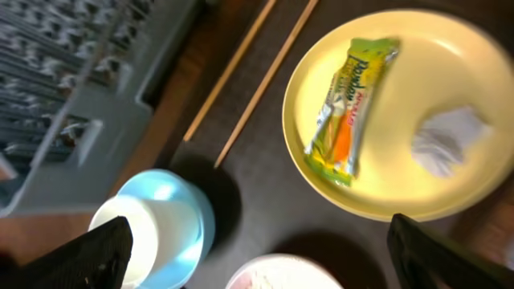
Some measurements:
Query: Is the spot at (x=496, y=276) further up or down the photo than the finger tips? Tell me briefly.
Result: The spot at (x=496, y=276) is further down in the photo.
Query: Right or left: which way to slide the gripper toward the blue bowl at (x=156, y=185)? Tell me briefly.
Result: Left, no doubt.
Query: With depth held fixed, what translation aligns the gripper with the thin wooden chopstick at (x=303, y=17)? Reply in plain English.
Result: 5.2 cm to the right and 7.9 cm up, then it's aligned.
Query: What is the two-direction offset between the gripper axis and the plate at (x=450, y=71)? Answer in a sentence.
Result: To line the gripper up with the plate at (x=450, y=71) in its own frame, it should move 17.0 cm to the right and 3.4 cm up.
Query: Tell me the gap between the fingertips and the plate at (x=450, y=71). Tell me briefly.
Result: About 23.6 cm.
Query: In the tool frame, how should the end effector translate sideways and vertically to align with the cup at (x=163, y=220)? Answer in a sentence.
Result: To line the gripper up with the cup at (x=163, y=220) in its own frame, it should move 7.9 cm to the left and 8.1 cm down.
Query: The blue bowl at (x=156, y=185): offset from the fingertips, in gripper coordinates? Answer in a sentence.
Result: In the end effector's own frame, reaching the blue bowl at (x=156, y=185) takes a move of 10.5 cm to the left, 8.2 cm down and 15.8 cm forward.
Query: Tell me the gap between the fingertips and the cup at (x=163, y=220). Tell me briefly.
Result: 15.2 cm away.
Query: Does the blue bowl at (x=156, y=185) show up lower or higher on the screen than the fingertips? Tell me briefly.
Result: The blue bowl at (x=156, y=185) is higher in the photo.
